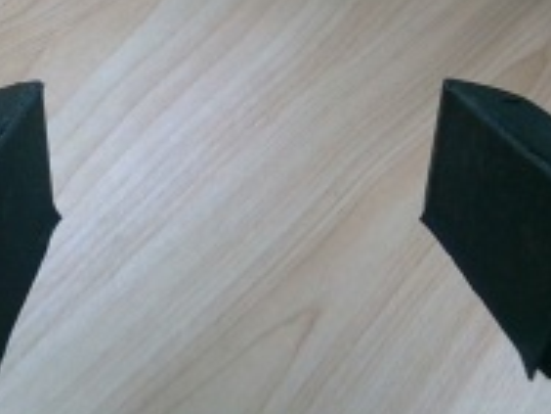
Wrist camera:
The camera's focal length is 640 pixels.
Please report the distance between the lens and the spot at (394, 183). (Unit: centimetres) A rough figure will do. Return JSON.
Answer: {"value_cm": 21}
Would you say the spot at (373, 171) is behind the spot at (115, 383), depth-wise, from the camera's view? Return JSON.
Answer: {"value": true}
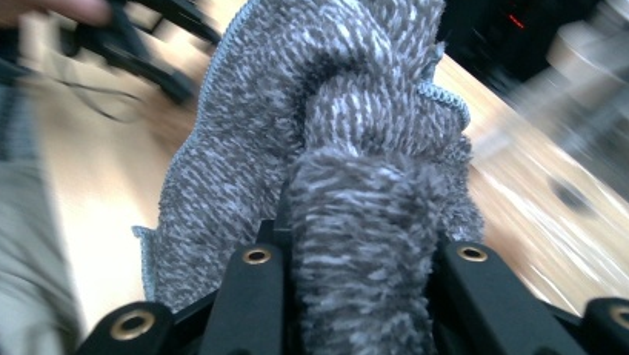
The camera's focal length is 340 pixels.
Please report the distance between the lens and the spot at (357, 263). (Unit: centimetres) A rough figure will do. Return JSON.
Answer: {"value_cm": 7}
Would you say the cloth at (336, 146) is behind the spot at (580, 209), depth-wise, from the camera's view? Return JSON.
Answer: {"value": false}
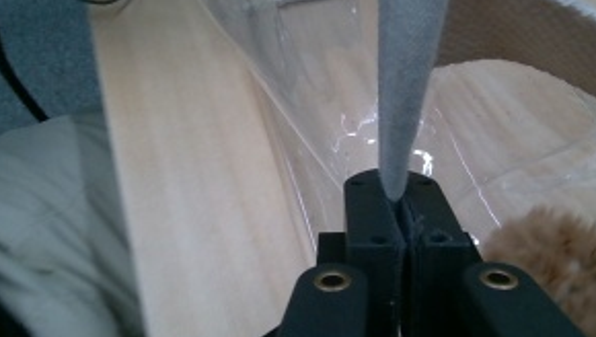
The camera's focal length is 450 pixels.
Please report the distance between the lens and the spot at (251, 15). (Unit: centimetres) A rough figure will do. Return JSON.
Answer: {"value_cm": 32}
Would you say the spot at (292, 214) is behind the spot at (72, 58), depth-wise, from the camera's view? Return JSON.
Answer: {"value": false}
